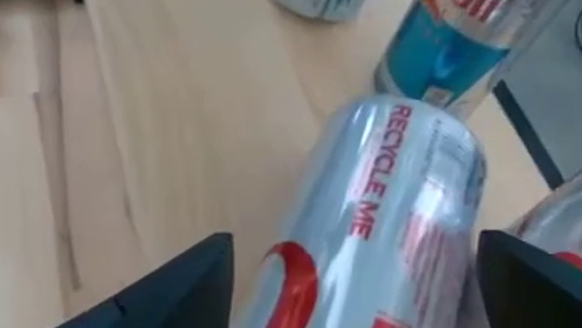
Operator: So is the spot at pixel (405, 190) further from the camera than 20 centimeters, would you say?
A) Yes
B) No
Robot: B) No
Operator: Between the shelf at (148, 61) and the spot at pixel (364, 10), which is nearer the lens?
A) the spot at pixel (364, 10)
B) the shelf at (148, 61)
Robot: B) the shelf at (148, 61)
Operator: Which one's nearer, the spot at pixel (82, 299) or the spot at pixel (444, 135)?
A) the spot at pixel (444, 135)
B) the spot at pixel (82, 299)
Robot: A) the spot at pixel (444, 135)
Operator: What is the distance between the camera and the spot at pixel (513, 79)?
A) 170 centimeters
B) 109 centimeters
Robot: A) 170 centimeters
